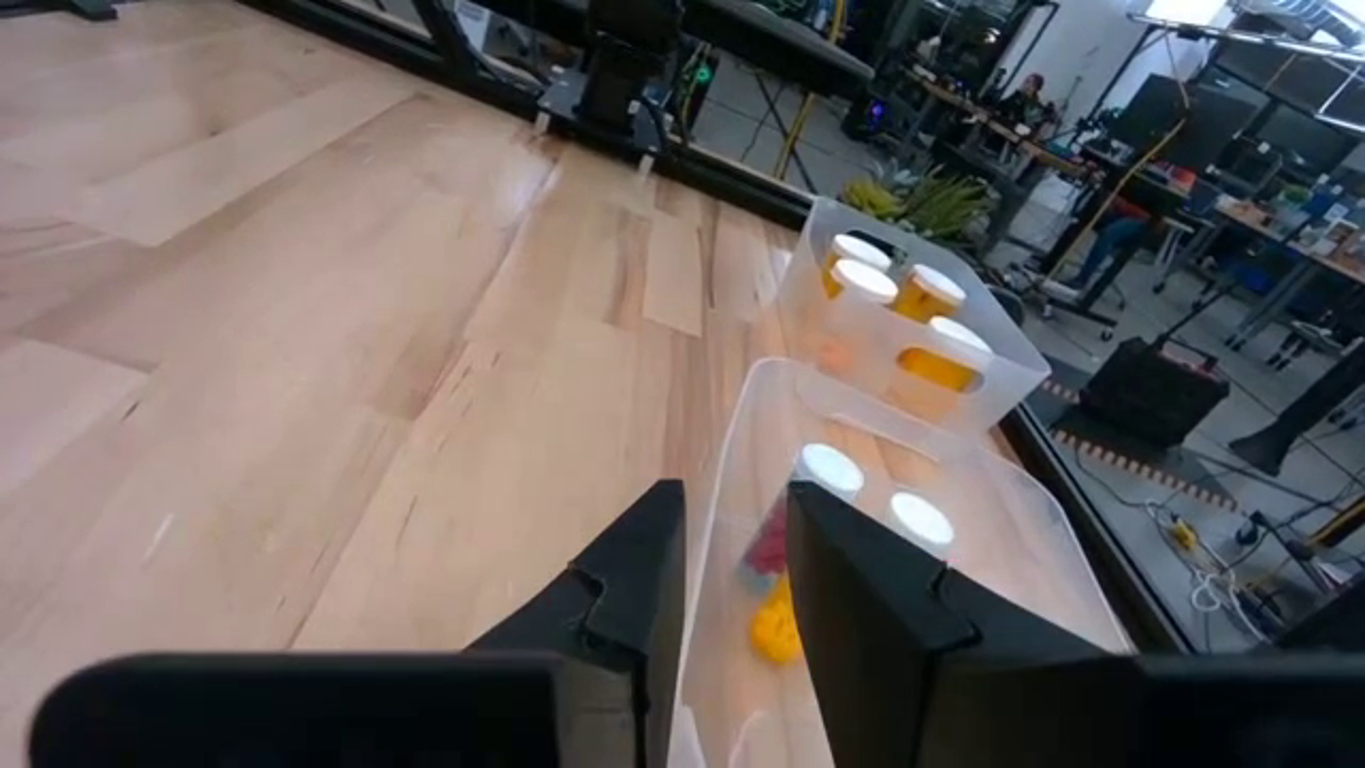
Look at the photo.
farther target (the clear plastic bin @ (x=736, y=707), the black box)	black box
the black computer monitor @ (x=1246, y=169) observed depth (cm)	415.5
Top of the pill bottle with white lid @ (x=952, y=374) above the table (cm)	7.7
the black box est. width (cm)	52.9
